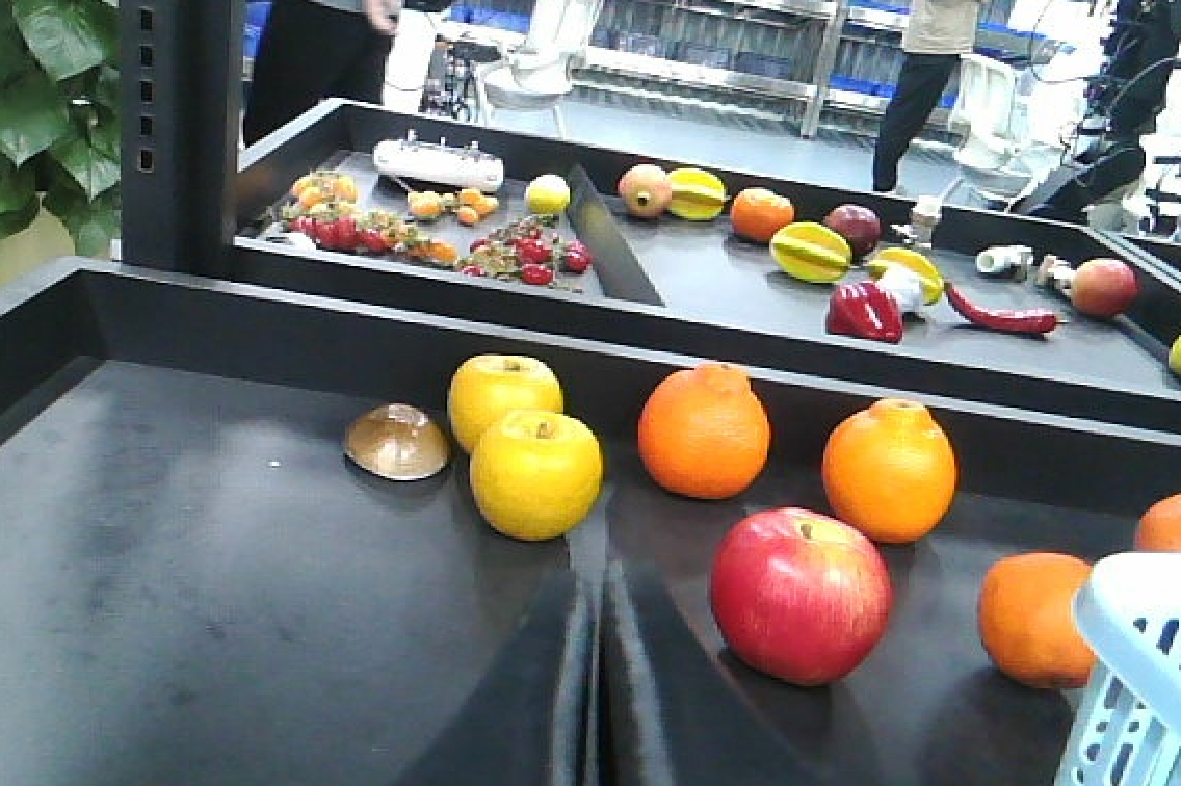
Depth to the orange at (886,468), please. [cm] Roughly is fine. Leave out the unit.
70
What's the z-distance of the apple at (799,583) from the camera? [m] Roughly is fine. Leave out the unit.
0.53
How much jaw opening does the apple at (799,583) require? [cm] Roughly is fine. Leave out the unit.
10
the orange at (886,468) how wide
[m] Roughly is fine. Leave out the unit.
0.09
